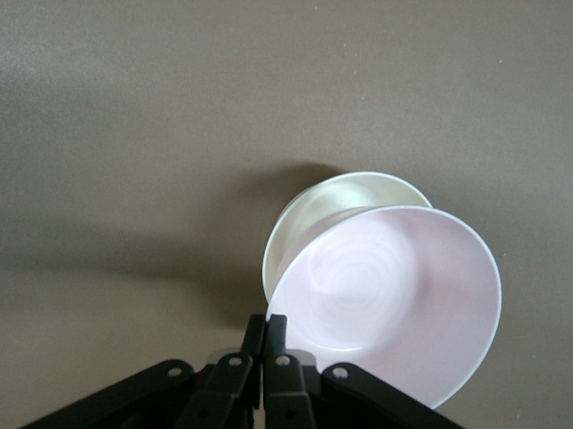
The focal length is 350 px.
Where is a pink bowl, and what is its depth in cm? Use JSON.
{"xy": [395, 295], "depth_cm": 20.5}
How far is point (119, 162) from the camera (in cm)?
20.9
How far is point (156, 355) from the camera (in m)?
0.243
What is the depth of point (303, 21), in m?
0.209
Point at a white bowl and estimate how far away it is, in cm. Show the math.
Pixel: (332, 199)
Opposite edges: (263, 259), (401, 180)
Apparent span = √((401 − 263)² + (259 − 180)²) = 159 px
Physical span ≈ 10.7 cm
Depth = focal length × physical span ÷ apparent span = 350 × 10.7 ÷ 159 = 23.6 cm
